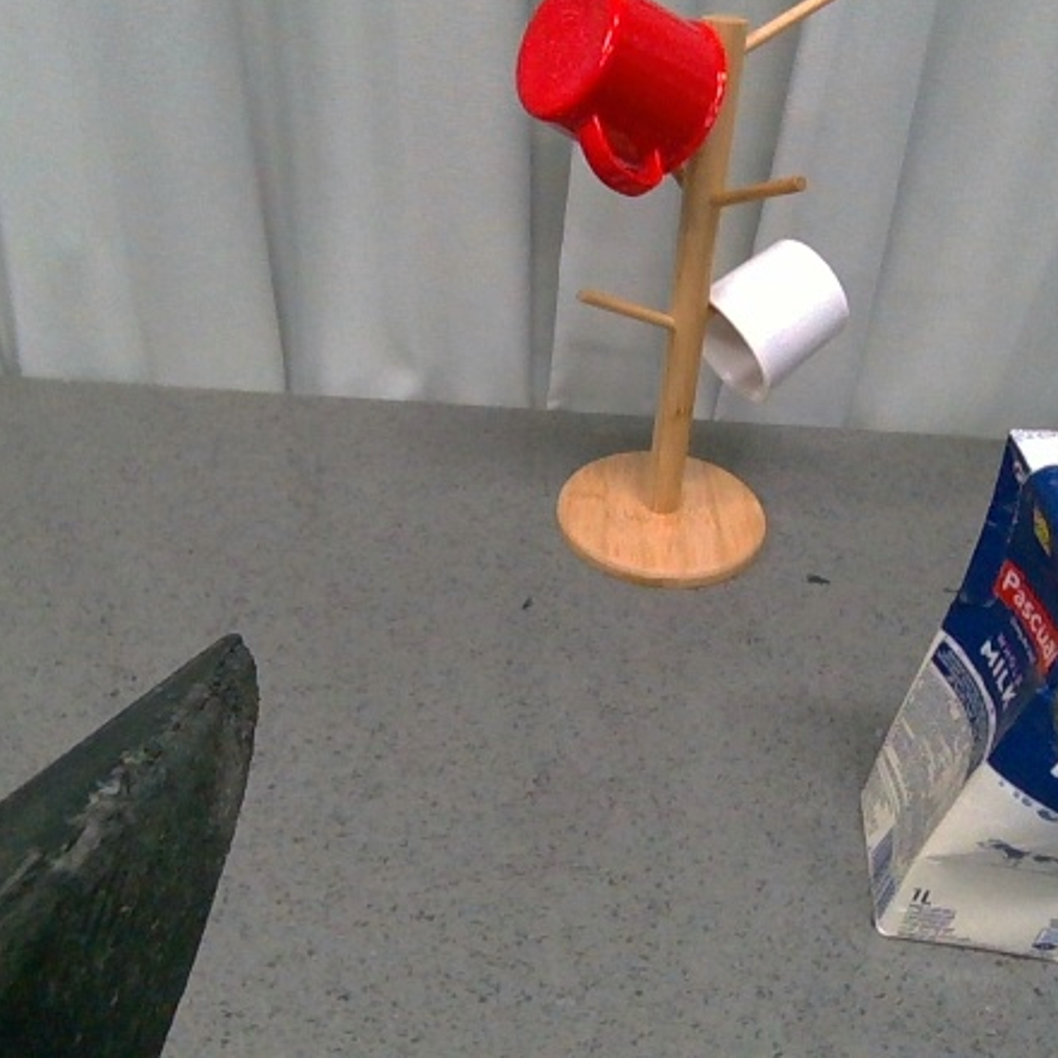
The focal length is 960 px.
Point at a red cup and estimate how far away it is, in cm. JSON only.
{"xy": [622, 73], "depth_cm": 40.2}
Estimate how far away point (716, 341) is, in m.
0.57
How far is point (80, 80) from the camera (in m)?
0.60
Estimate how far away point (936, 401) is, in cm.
70.9
